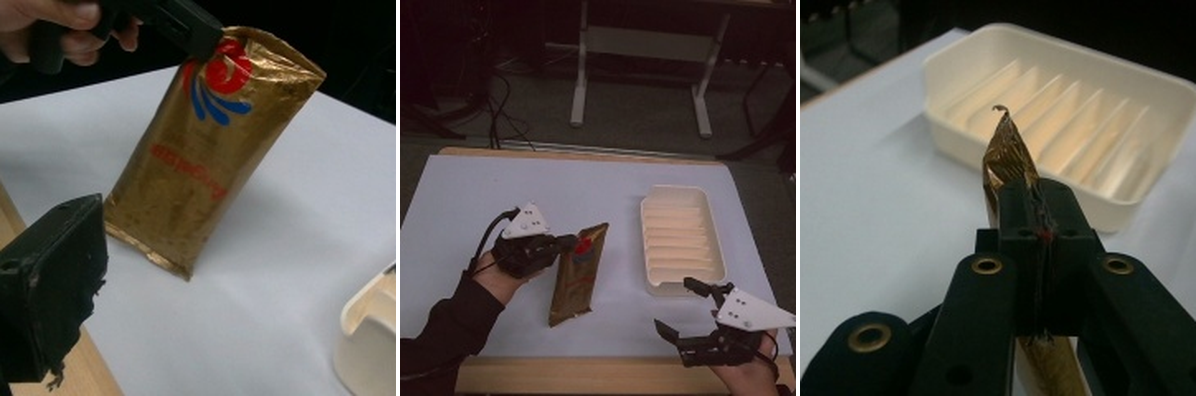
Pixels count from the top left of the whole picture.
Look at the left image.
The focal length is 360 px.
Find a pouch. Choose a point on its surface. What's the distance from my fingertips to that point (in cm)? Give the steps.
Where the fingertips would meet: at (243, 218), depth: about 11.2 cm
Pouch: at (210, 154), depth: about 25.9 cm
Forward = object depth - fingertip depth = 25.9 - 11.2 = 14.7 cm
Right of the fingertips: about -1.3 cm
Down from the fingertips: about -3.8 cm
Straight-line distance = sqrt(forward^2 + right^2 + down^2) = sqrt(14.7^2 + (-1.3)^2 + (-3.8)^2) = 15.2 cm
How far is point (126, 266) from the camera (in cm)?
31.0
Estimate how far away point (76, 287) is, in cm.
7.6
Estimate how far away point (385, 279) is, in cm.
24.9
